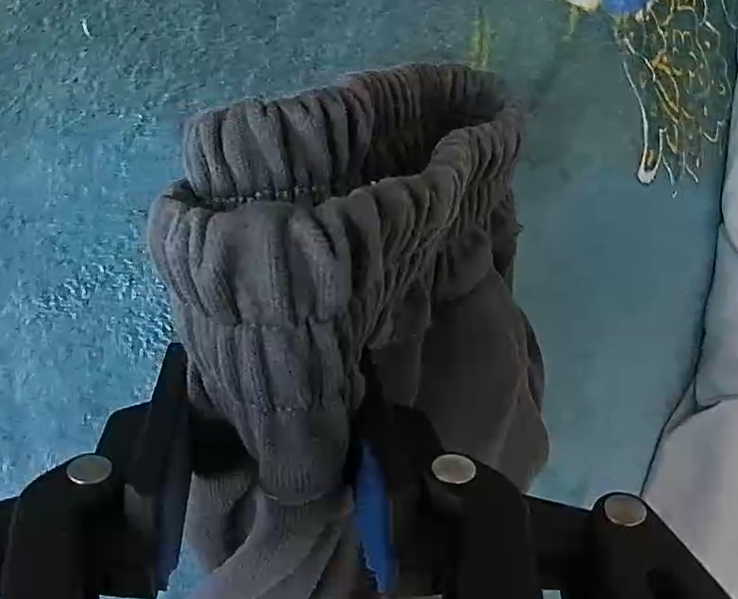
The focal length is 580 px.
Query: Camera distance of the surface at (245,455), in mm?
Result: 107 millimeters
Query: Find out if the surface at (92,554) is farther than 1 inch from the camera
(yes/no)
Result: yes
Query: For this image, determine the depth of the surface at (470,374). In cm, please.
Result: 15.5 centimeters
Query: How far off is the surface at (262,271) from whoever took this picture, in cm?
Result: 8.8 centimeters
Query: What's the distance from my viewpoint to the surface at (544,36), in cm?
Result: 22.9 centimeters
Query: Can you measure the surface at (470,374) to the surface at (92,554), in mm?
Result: 111 millimeters
